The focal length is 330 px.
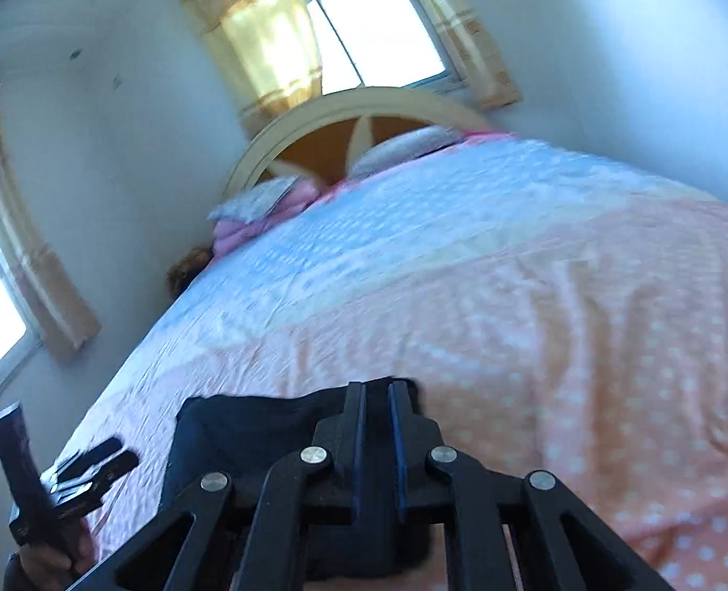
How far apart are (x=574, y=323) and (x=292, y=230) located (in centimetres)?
111.2

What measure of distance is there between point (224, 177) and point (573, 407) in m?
2.144

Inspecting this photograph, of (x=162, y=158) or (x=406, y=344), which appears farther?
(x=162, y=158)

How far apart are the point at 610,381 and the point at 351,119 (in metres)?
1.824

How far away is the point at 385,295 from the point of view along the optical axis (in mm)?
454

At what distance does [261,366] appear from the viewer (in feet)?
1.457

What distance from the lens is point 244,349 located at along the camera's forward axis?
0.526 metres

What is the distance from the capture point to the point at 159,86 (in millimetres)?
1526

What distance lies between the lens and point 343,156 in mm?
1750

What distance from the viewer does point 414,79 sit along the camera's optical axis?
5.370 feet

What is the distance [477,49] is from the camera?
1.301 metres

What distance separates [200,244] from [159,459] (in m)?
1.968

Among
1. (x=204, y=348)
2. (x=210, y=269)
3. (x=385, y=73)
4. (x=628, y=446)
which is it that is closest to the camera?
(x=628, y=446)

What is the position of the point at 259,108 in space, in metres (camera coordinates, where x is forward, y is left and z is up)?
(1.641, 0.633, 1.127)

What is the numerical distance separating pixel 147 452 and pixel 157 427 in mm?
57

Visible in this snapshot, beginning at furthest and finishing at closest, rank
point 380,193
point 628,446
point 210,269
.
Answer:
point 210,269 → point 380,193 → point 628,446

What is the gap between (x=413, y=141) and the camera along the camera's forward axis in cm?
145.5

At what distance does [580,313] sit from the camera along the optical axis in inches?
9.39

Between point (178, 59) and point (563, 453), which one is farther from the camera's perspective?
point (178, 59)

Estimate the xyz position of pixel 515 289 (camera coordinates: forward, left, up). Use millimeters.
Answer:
(321, -161, 7)

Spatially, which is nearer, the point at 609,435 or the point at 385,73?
the point at 609,435

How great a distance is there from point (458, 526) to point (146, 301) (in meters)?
2.290

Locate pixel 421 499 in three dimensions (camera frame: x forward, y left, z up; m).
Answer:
(0.063, -0.013, -0.047)
